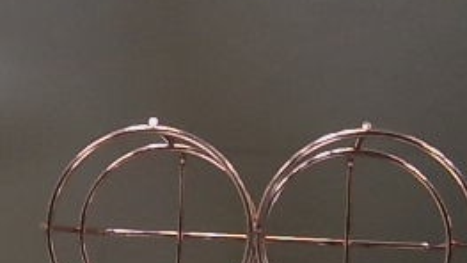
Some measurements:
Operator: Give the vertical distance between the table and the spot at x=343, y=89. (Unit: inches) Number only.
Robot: 0.0
